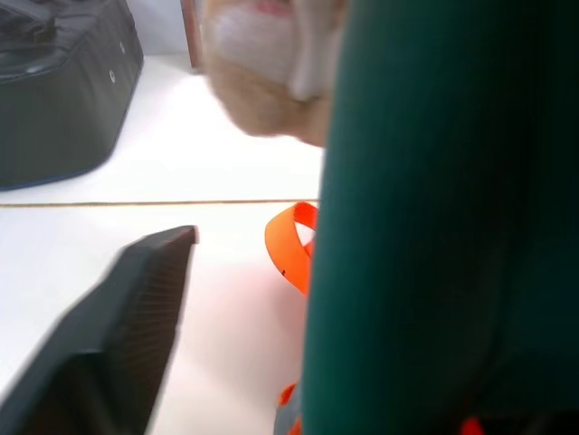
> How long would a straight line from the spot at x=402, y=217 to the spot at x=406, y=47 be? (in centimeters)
They're about 3.0 cm apart.
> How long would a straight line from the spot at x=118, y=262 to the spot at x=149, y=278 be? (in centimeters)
They're about 1.1 cm apart.
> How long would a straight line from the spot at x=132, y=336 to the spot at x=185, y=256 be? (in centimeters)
They're about 3.0 cm apart.
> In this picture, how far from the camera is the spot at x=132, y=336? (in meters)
Maybe 0.061 m.
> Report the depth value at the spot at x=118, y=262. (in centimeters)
Looks like 7.4 cm.
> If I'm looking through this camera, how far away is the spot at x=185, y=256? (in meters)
Its depth is about 0.089 m.
